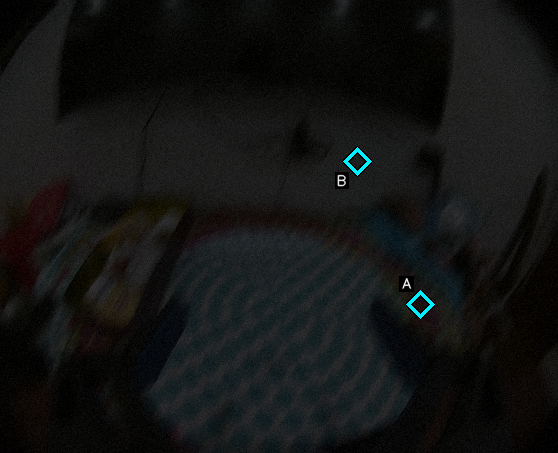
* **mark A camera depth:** 13.5 inches
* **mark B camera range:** 20.2 inches
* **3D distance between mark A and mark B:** 15.0 inches
